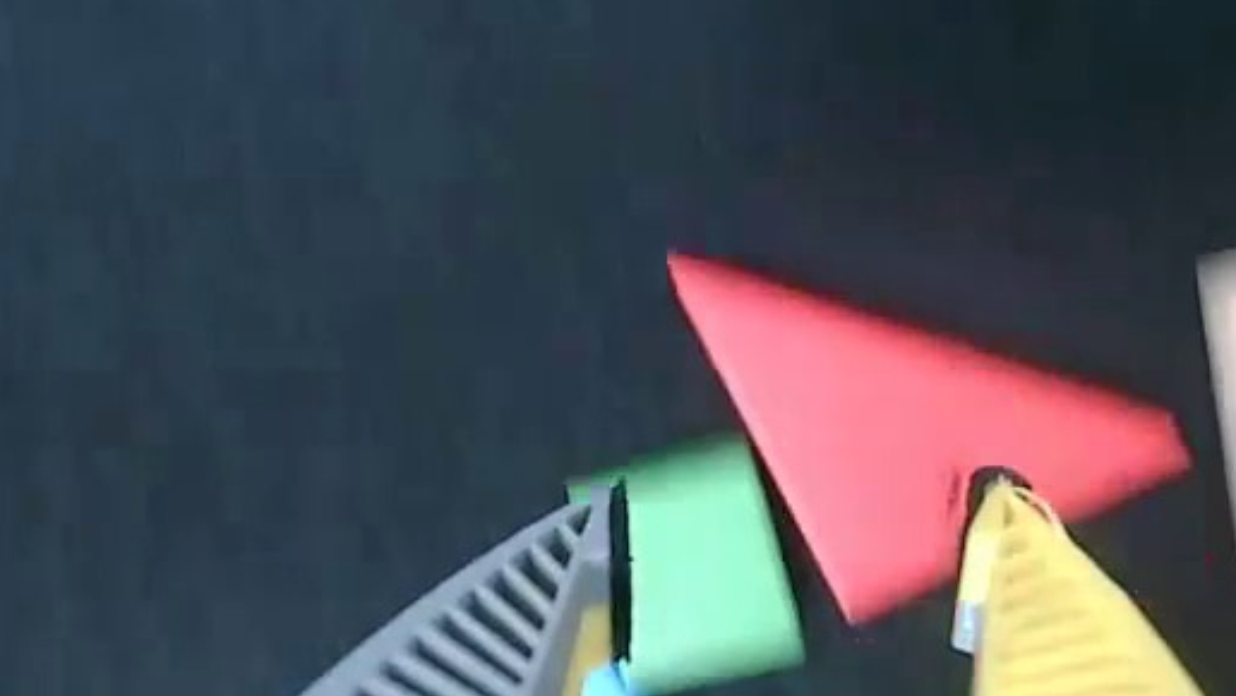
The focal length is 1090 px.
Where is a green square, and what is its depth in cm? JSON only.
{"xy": [704, 560], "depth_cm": 19.7}
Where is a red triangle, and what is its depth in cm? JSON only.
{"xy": [898, 433], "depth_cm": 19.4}
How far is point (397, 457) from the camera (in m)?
0.203
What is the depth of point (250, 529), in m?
0.207
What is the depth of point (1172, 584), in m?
0.197
